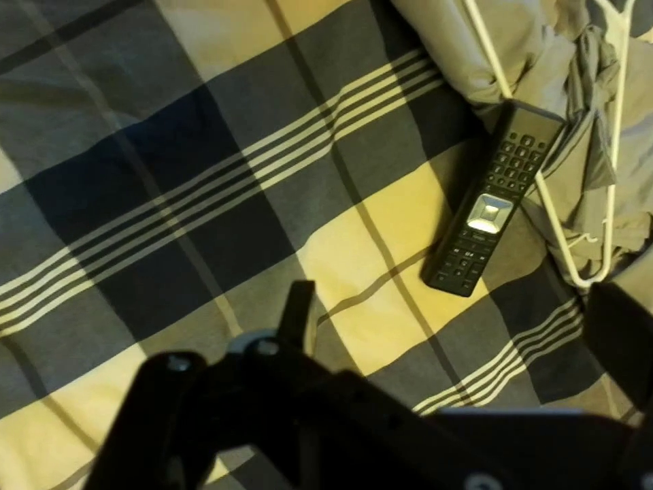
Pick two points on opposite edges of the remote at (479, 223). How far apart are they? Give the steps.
Physical size ≈ 18.4 cm
Opposite edges: (447, 291), (536, 107)
Size in the image = √((536 - 447)² + (291 - 107)²) = 204 px
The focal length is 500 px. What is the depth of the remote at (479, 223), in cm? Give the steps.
Distance = focal length · physical size / size in the image = 500 · 18.4 / 204 = 45.1 cm
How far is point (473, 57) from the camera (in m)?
0.401
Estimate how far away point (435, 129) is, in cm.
46.8
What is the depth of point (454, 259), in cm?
46.8
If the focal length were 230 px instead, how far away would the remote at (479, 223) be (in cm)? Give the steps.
Distance = focal length · physical size / size in the image = 230 · 18.4 / 204 = 20.7 cm
